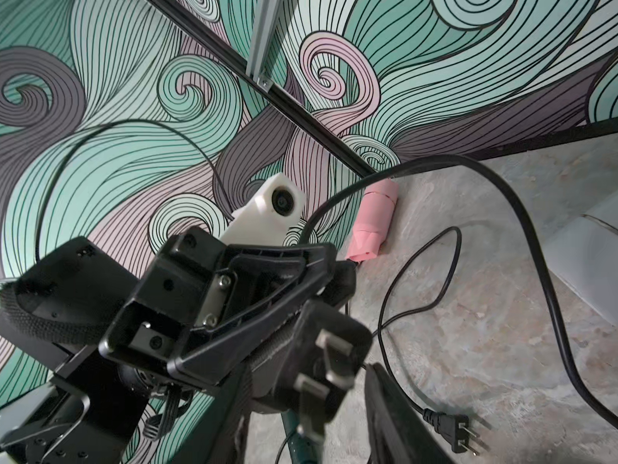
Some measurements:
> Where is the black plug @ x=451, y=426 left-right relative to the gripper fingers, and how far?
13.2 centimeters right, approximately.
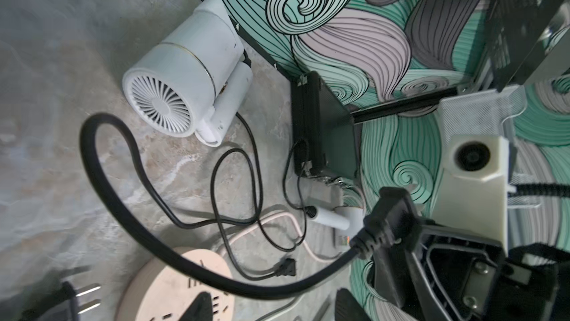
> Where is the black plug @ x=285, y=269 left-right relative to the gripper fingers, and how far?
2.1 centimeters right, approximately.
